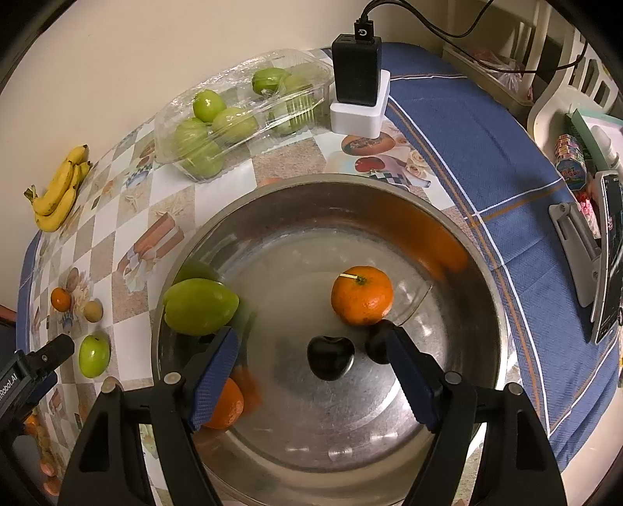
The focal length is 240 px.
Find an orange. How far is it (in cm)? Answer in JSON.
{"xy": [362, 299], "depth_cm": 12.8}
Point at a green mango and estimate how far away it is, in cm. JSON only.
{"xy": [197, 306], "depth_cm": 13.3}
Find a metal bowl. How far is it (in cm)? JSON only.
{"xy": [345, 441], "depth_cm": 12.8}
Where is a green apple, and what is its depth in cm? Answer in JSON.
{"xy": [208, 102], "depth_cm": 21.0}
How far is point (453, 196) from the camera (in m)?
0.170
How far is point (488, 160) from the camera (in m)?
0.175
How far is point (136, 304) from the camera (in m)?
0.188
